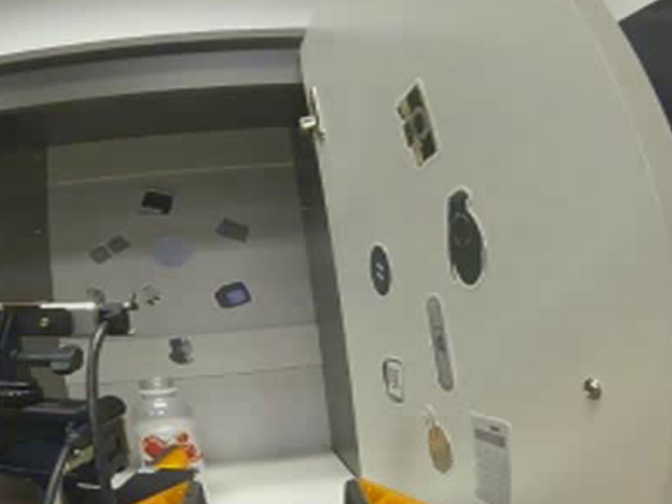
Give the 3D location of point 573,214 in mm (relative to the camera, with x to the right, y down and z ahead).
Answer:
(86, -16, 185)

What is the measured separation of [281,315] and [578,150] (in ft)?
2.463

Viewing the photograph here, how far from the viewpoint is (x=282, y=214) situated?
90.8 cm

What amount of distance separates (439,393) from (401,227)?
125mm

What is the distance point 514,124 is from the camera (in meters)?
0.212

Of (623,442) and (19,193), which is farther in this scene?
(19,193)

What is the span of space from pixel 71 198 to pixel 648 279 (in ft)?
2.775

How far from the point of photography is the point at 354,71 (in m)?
0.410

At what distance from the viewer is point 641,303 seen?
0.502 ft

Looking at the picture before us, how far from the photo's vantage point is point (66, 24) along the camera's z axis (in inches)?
54.73

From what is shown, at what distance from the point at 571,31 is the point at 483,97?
2.81 inches

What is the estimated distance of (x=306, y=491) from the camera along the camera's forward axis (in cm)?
67.9

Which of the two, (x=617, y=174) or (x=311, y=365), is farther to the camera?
(x=311, y=365)

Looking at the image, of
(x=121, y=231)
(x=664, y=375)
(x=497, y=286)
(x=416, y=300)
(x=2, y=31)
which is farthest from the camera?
(x=2, y=31)

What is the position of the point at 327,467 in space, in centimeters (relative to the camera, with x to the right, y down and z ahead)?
(-0.6, 37.5, 78.5)

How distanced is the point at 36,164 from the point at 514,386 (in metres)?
0.775

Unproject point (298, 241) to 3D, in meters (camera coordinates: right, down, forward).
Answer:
(-0.063, -0.020, 0.911)

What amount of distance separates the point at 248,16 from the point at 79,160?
44.59 inches

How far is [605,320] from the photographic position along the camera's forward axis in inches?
6.75

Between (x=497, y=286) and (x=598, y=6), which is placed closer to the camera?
(x=598, y=6)

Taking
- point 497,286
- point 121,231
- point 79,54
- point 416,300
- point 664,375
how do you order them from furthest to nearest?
1. point 121,231
2. point 79,54
3. point 416,300
4. point 497,286
5. point 664,375

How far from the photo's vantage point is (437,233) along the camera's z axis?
31.0 centimetres

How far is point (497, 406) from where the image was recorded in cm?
25.2
